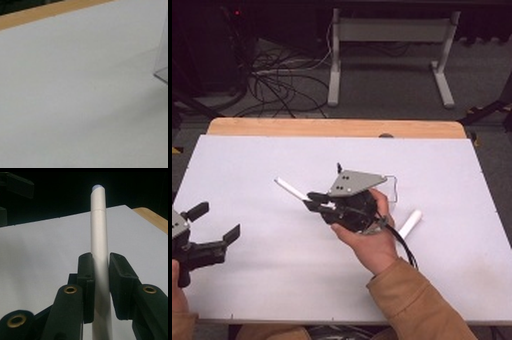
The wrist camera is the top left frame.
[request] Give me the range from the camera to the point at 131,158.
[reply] About 258 mm.
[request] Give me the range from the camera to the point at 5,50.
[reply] About 406 mm.
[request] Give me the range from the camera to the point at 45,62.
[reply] About 384 mm.
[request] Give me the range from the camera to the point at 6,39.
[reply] About 435 mm.
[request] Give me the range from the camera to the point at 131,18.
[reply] About 512 mm.
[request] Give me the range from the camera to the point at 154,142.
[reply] About 274 mm.
